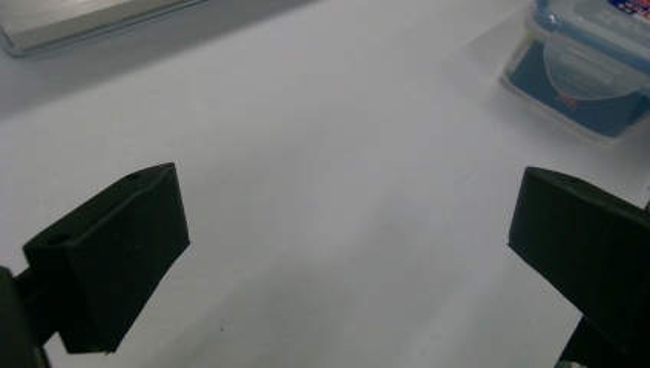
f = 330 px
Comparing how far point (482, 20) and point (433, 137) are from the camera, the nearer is point (433, 137).
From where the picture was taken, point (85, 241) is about 5.8 centimeters away.
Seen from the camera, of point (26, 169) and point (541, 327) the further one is point (26, 169).
